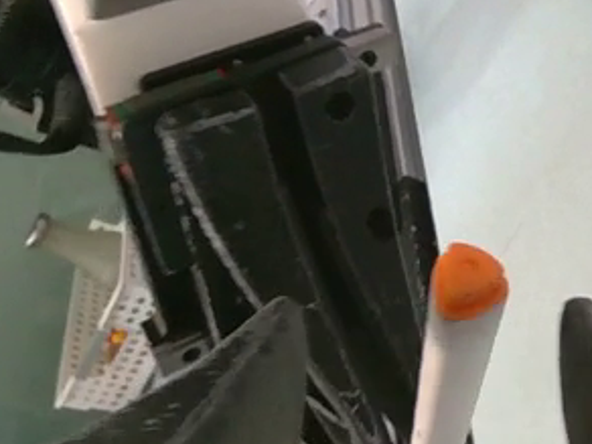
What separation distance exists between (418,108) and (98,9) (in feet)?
1.514

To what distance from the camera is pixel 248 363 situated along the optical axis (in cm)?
12.6

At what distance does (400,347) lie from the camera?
0.730ft

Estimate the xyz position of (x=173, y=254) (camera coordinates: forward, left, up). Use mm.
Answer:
(234, 31, -8)

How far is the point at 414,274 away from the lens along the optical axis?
0.235m

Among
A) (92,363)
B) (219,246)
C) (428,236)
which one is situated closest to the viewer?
(219,246)

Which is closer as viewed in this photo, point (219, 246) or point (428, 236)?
point (219, 246)

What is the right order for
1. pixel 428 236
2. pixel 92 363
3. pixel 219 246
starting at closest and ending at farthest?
pixel 219 246, pixel 428 236, pixel 92 363

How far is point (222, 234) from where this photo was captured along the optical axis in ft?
0.692

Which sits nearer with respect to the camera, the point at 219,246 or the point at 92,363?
the point at 219,246

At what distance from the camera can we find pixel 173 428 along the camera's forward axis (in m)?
0.095

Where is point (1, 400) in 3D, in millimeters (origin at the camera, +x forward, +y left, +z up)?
(1765, 549, -338)

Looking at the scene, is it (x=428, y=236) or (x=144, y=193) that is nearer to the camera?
(x=144, y=193)

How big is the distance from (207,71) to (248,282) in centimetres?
5.3

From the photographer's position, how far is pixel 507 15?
21.88 inches

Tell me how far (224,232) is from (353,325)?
0.134 feet

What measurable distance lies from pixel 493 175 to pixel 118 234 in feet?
2.025

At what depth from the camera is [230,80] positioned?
0.212 meters

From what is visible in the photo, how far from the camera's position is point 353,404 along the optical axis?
0.217 metres

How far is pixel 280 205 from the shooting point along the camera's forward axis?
8.38 inches

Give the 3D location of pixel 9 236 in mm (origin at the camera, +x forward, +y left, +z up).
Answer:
(1727, 524, -25)

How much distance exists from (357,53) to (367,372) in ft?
0.267

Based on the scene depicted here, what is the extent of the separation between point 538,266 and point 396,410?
0.252m
